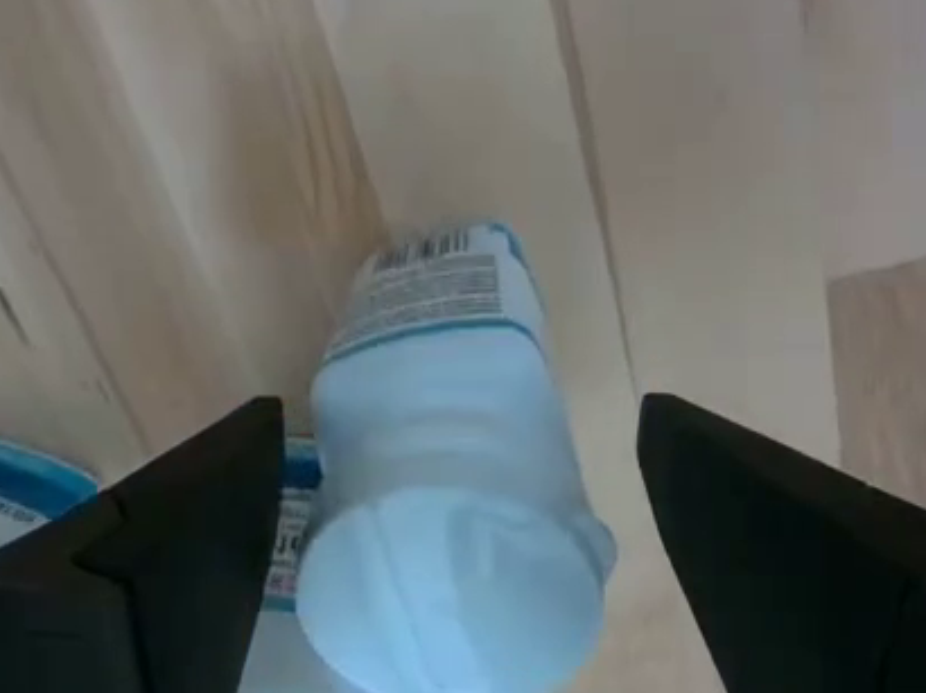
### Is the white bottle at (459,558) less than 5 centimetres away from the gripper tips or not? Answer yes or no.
Yes

